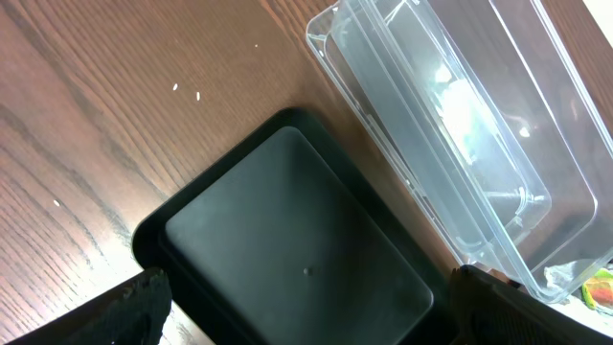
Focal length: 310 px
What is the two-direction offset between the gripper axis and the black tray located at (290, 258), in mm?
left 17, down 135

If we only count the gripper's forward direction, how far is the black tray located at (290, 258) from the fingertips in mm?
164

